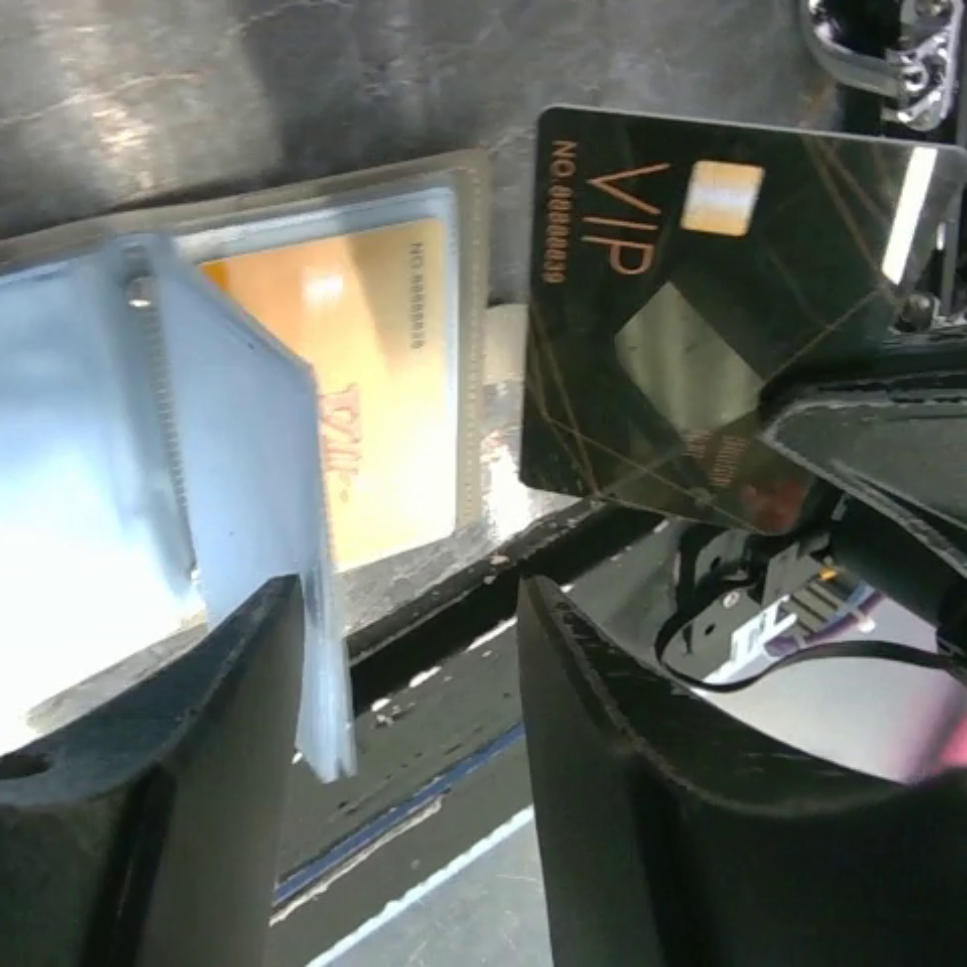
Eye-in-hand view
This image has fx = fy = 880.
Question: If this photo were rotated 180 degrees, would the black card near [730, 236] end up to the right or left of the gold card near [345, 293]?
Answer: left

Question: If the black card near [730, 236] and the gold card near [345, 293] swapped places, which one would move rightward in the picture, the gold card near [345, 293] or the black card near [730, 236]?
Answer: the gold card

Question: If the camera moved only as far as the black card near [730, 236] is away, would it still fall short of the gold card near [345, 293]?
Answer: yes

